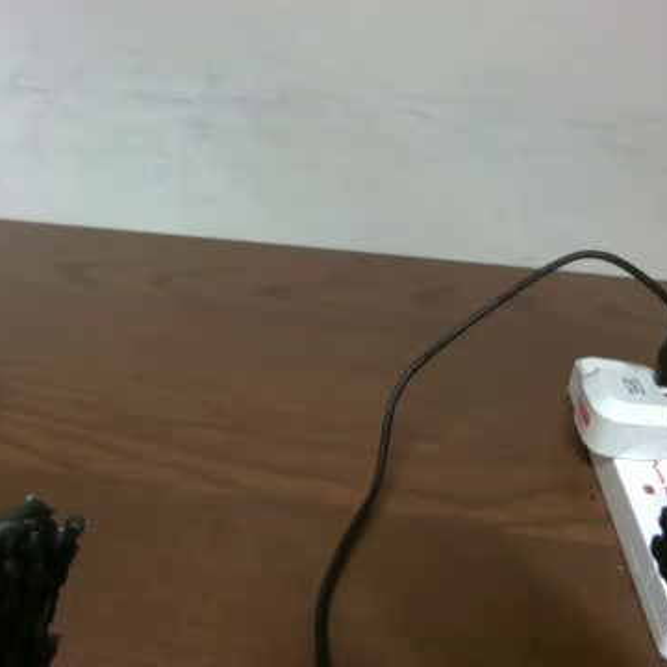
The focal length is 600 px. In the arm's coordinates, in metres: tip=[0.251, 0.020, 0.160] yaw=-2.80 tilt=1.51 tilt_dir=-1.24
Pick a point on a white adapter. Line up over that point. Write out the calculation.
White adapter: at (643, 423)
Spot straight below the gripper: below the image
Gap right in the image ≈ 0.160 m
Gap up in the image ≈ 0.188 m
Image right, in the arm's axes = (cos(yaw), sin(yaw)) = (cos(-2.80), sin(-2.80)) = (-0.942, -0.335)
Image up, in the arm's axes = (-sin(yaw), cos(yaw)) = (0.335, -0.942)
Move = gap right · image right + gap up · image up = 0.160 · (-0.942, -0.335) + 0.188 · (0.335, -0.942) = (-0.088, -0.231) m
Goal = tip + move = (0.251, 0.020) + (-0.088, -0.231) = (0.163, -0.211) m
Distance to move = √((-0.088)² + (-0.231)²) = 0.247 m
Lined up already (within 0.02 m)? 0.247 ≥ 0.02, so no
